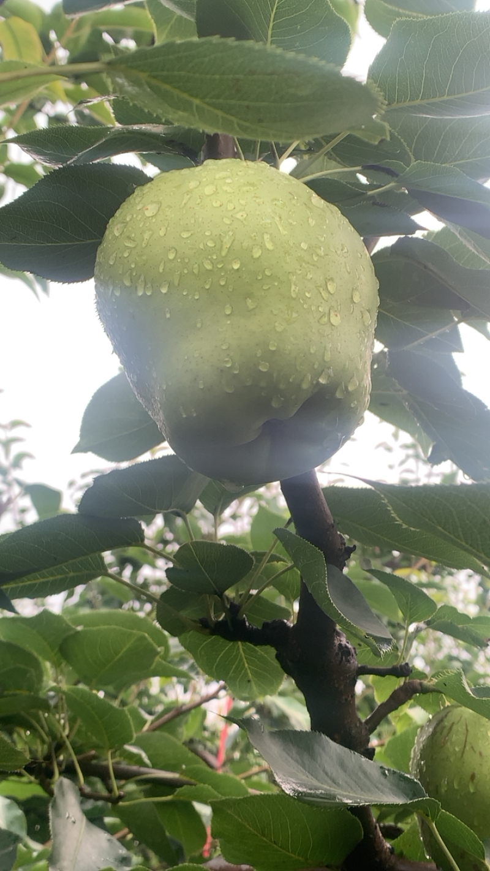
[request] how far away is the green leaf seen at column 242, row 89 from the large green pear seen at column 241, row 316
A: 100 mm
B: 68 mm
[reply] B
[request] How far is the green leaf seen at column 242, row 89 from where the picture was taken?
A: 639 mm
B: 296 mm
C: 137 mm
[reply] B
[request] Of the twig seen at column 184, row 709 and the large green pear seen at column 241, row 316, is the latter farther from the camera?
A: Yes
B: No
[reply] B
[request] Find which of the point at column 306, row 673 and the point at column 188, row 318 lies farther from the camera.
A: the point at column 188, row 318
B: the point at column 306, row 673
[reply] B
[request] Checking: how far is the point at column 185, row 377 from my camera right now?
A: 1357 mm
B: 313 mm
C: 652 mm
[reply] B
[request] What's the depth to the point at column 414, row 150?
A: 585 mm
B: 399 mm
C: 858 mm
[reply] B
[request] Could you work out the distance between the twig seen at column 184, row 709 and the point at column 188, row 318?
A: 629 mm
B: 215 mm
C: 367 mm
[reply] C
